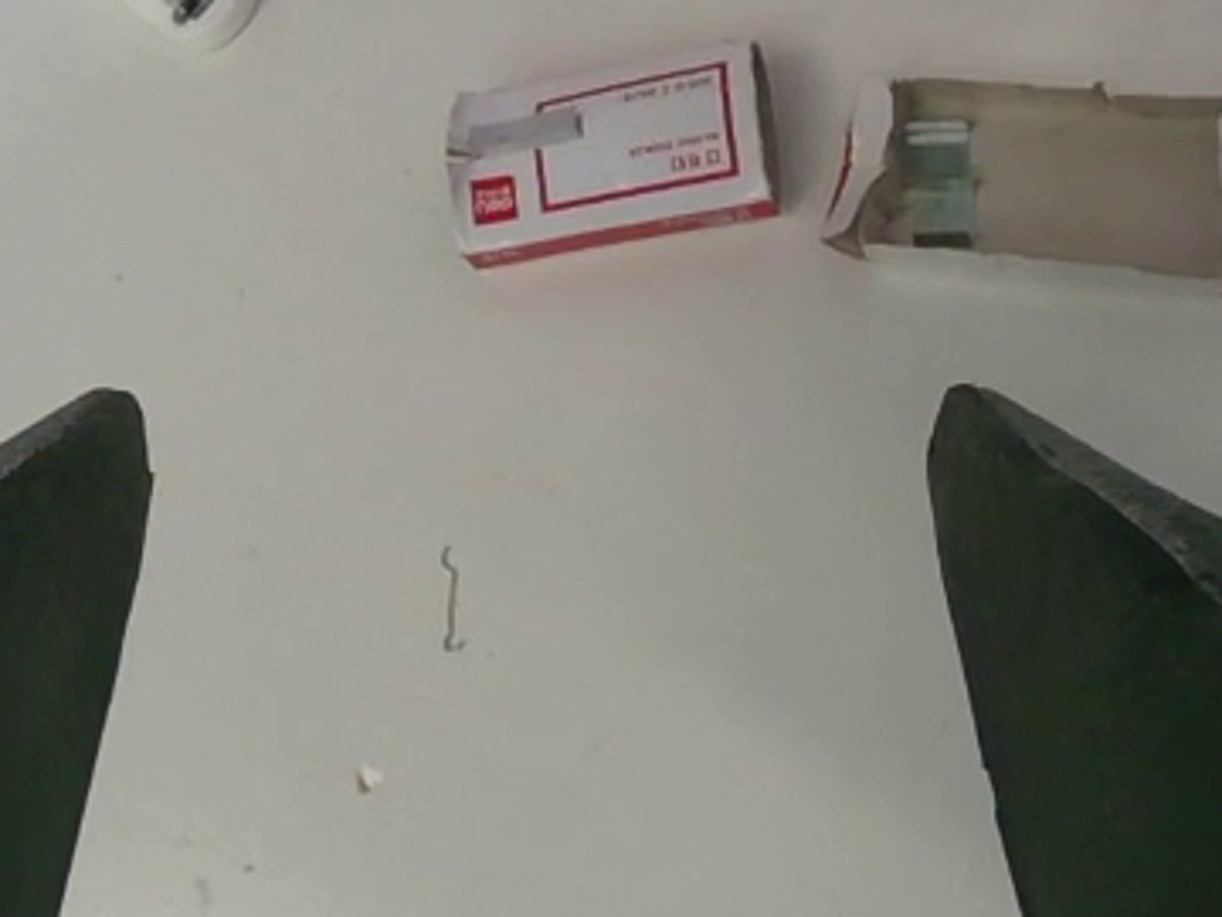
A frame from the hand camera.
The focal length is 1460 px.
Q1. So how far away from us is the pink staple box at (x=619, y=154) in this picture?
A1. 303 millimeters.

